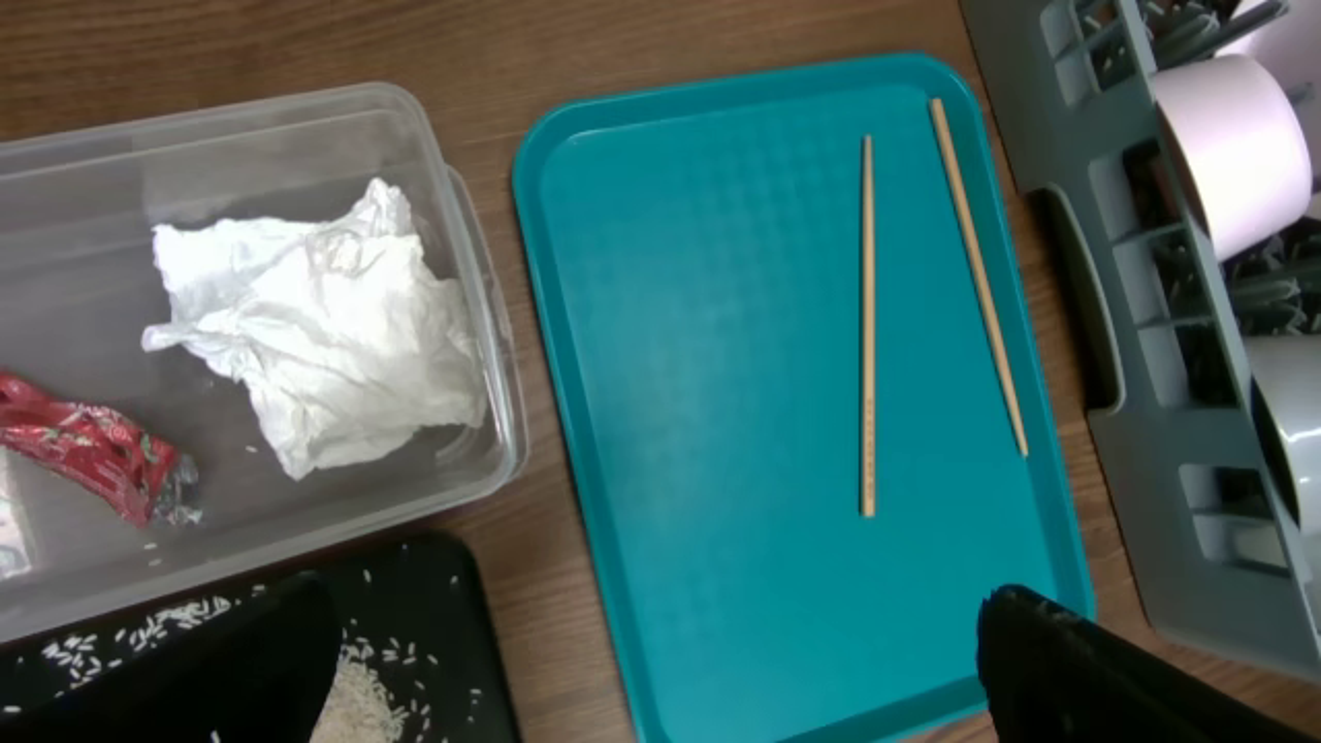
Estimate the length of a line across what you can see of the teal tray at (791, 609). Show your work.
Real size ≈ 30.5 cm
Opposite edges: (571, 456), (1034, 352)
Size in pixels = √((1034 - 571)² + (456 - 352)²) = 475 px
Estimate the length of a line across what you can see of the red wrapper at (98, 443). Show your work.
Real size ≈ 3.9 cm
Opposite edges: (76, 482), (117, 413)
Size in pixels = √((117 - 76)² + (482 - 413)²) = 80 px
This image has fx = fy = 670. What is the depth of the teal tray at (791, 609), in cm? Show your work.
Distance from the camera = focal length · real size / size in pixels = 670 · 30.5 / 475 = 43.0 cm
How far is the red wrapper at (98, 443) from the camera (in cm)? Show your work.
Distance from the camera = focal length · real size / size in pixels = 670 · 3.9 / 80 = 32.7 cm
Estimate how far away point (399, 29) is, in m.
0.39
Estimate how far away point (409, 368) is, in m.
0.35
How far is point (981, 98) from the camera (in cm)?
45.7
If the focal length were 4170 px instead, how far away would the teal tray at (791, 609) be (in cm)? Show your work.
Distance from the camera = focal length · real size / size in pixels = 4170 · 30.5 / 475 = 267.8 cm
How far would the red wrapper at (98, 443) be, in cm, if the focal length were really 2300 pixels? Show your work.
Distance from the camera = focal length · real size / size in pixels = 2300 · 3.9 / 80 = 112.1 cm
